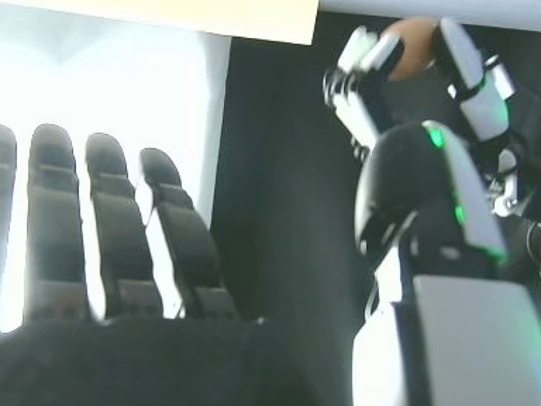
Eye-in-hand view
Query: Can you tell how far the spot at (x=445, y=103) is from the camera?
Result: Maybe 0.75 m.
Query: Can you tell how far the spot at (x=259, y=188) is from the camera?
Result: Maybe 0.83 m.
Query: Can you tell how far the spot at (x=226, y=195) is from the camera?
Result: Maybe 0.84 m.
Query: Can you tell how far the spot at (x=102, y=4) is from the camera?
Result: Maybe 0.31 m.
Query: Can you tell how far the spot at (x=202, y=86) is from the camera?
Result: Maybe 0.71 m.
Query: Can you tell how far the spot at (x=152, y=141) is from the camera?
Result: Maybe 0.67 m.
